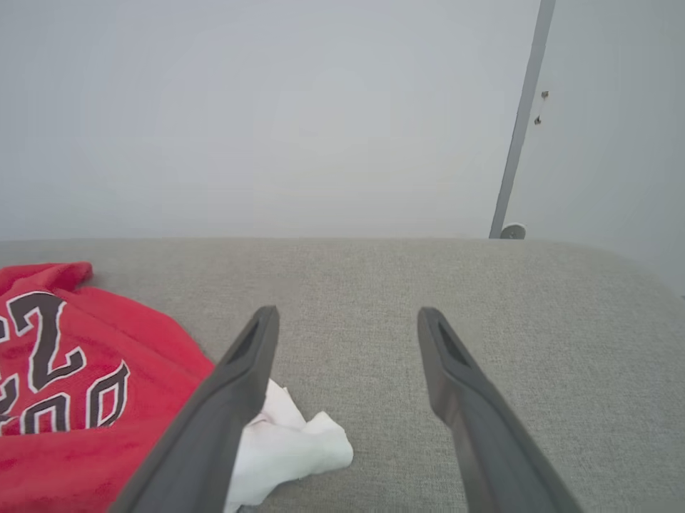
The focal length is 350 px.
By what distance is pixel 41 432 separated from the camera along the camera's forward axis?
7.91 inches

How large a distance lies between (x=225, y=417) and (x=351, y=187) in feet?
1.66

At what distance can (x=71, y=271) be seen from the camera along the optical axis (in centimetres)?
31.4

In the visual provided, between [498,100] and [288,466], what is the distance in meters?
0.49

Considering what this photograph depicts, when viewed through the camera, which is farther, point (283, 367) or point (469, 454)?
point (283, 367)

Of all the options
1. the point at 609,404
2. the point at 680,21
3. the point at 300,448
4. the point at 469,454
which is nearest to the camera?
the point at 469,454

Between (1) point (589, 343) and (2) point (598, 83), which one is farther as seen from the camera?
(2) point (598, 83)

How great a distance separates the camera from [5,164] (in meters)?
0.56

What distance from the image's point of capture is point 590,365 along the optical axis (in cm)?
26.6

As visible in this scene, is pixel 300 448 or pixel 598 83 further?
pixel 598 83

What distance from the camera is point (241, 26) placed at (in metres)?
0.43

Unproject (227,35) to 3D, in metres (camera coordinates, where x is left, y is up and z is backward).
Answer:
(0.144, 0.279, -0.439)

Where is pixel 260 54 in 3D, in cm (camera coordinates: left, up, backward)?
(10.5, 26.1, -45.2)

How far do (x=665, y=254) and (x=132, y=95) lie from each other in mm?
934

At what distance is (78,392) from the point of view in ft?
0.73

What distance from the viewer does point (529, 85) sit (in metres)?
0.48

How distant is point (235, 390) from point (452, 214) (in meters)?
0.55

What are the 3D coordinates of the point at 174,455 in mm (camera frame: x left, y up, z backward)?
(32, -38, -66)

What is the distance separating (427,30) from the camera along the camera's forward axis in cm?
42.8

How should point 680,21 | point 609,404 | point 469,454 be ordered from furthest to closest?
point 680,21 → point 609,404 → point 469,454

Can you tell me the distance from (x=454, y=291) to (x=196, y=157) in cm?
42.8

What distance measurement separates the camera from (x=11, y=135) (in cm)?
52.8

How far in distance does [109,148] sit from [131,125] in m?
0.06
